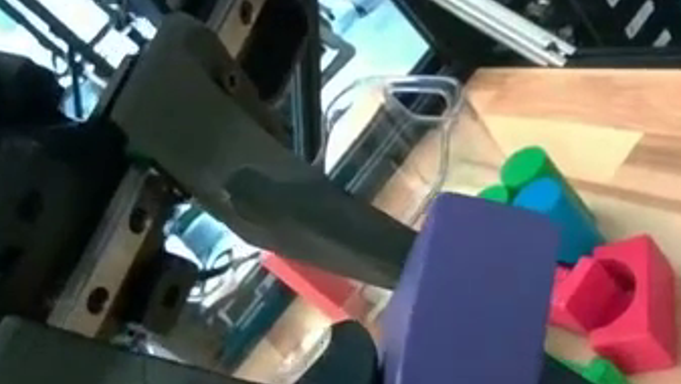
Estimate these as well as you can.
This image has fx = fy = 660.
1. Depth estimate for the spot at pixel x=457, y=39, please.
0.60 metres
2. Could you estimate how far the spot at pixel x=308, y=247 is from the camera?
0.14 metres
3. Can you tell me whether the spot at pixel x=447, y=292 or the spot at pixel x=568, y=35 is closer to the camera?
the spot at pixel x=447, y=292
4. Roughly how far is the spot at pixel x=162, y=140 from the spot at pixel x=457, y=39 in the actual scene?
0.51 metres
